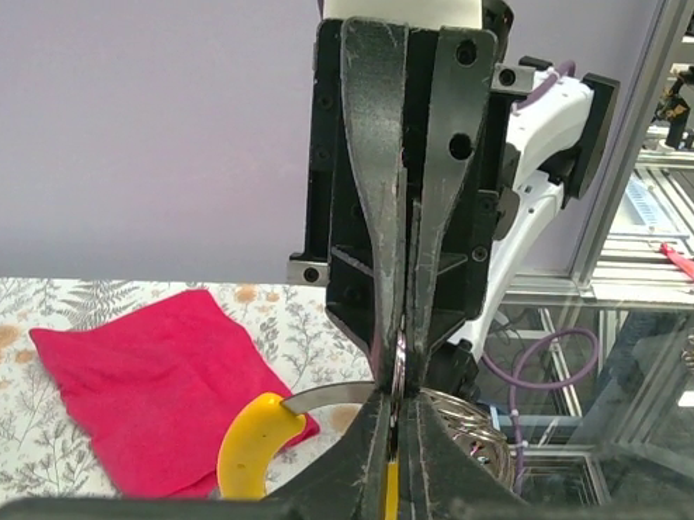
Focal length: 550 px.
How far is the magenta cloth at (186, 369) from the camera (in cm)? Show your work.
Physical span ≈ 20.4 cm
Opposite edges: (87, 432), (246, 333)
Span in pixels = sqrt((246 - 87)^2 + (432 - 333)^2) = 187 px
Depth = focal length * physical span / span in pixels = 550 * 20.4 / 187 = 60.0 cm
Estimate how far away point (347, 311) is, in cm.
19.6
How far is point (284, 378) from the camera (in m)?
0.655
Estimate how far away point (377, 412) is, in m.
0.123
